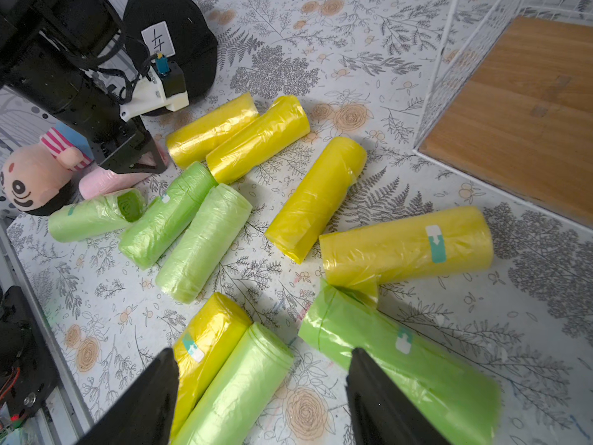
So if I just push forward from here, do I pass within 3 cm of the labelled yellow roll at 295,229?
Nope
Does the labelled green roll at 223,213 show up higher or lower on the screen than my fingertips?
Higher
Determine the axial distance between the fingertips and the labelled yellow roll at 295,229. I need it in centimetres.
16.2 cm
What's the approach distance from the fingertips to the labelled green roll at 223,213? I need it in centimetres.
20.3 cm
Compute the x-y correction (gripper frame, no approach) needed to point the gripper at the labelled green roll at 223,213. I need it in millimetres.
46 mm left, 43 mm down
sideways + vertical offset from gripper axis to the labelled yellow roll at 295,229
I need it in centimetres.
3.1 cm right, 3.9 cm down
